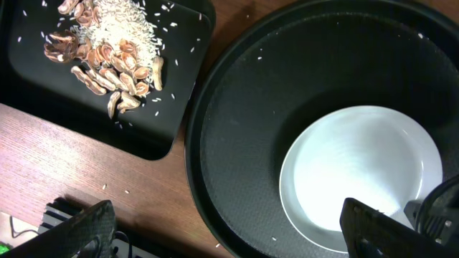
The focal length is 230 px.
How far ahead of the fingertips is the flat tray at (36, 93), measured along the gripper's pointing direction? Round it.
22cm
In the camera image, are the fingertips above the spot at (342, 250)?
yes
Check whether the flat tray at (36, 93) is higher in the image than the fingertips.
yes
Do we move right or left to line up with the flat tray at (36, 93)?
left
